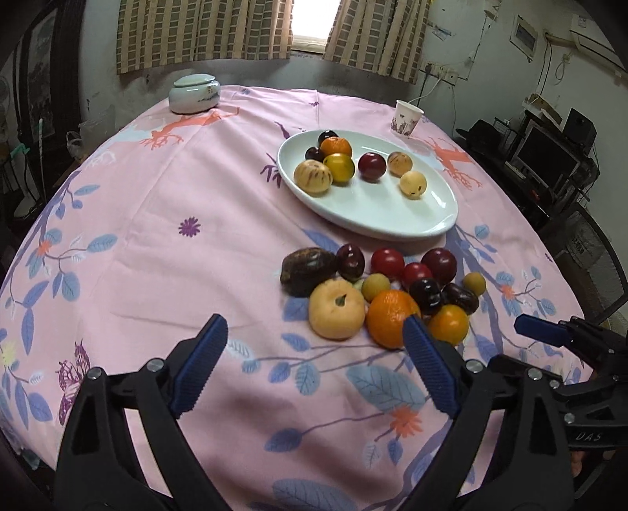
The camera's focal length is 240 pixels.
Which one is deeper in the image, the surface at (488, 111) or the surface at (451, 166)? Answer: The surface at (488, 111)
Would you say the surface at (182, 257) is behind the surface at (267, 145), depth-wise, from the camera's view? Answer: Nope
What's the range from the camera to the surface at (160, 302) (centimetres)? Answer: 16.8 cm
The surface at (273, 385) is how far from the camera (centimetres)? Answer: 14.4 cm
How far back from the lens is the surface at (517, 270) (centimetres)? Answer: 26.6 cm
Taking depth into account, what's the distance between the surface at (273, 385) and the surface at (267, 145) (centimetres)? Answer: 34.9 cm
